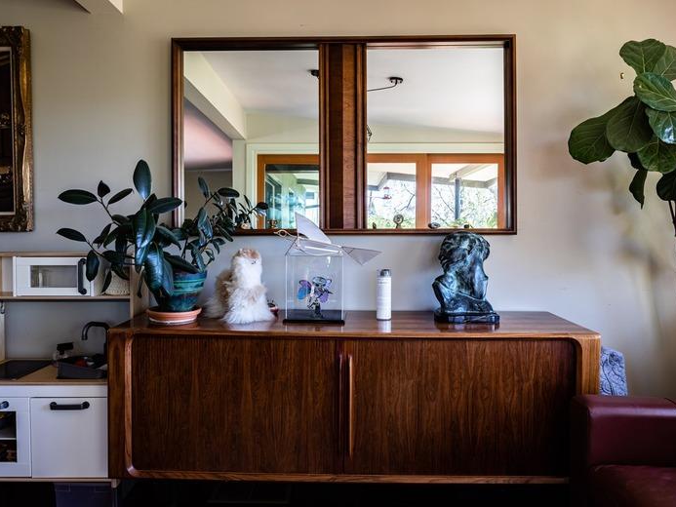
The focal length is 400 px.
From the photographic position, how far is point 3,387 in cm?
172

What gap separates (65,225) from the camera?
2.11 meters

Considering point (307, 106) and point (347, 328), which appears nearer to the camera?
point (347, 328)

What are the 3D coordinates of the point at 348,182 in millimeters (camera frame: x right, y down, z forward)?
(57, -366, 2058)

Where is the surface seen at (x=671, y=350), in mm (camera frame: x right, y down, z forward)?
(1730, 504, 2032)

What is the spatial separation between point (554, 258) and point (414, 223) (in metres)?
0.75

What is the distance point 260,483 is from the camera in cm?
201

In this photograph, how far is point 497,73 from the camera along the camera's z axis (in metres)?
2.05

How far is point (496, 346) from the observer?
1608 millimetres

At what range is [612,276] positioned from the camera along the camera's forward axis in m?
2.03

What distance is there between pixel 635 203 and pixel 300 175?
1729 mm

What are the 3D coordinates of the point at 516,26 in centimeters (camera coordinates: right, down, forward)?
(92, -116, 202)

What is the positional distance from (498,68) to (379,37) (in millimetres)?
637

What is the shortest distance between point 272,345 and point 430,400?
0.68 m

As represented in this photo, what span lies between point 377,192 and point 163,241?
1.06m

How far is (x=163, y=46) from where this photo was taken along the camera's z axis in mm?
2086

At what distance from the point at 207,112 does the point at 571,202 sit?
1.94 metres

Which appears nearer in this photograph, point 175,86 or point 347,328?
point 347,328

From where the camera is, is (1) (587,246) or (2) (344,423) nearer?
(2) (344,423)

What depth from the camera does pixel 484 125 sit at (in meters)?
2.04

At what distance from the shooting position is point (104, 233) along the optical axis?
5.42ft
